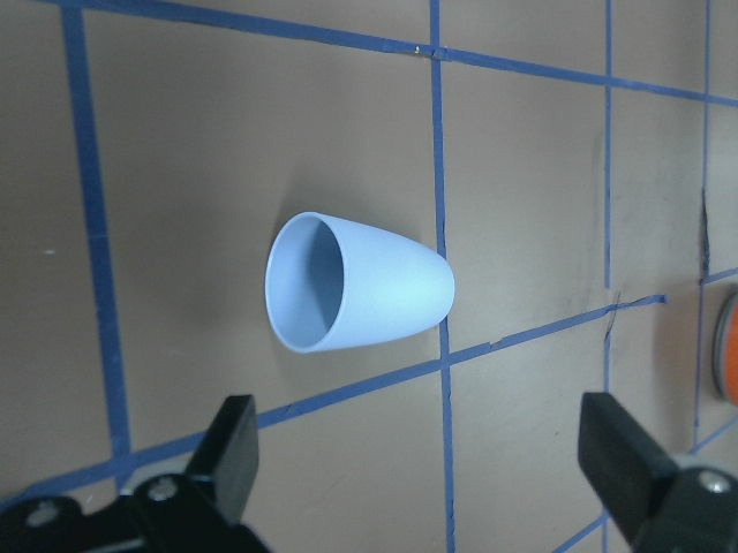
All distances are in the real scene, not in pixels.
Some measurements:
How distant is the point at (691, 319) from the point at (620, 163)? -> 26.9 cm
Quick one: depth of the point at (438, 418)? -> 43.6 cm
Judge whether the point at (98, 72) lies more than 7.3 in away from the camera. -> Yes
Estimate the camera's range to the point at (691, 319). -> 70.3 cm
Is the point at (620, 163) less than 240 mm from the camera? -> No
